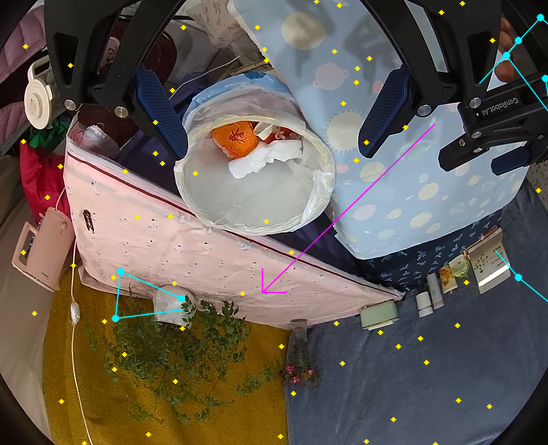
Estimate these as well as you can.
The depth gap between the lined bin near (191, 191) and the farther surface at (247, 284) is 26.8 centimetres.
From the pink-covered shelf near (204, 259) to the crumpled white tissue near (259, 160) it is 26.6 centimetres.
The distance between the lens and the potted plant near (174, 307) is 59.3 centimetres.
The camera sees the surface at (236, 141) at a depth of 42.1 centimetres.
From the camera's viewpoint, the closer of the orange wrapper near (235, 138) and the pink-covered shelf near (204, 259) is the orange wrapper.
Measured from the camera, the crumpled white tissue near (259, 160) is 42.8 centimetres away.
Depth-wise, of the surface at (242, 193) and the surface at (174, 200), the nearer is the surface at (174, 200).
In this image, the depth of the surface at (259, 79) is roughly 26.9 centimetres.
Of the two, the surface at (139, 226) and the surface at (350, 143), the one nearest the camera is the surface at (350, 143).
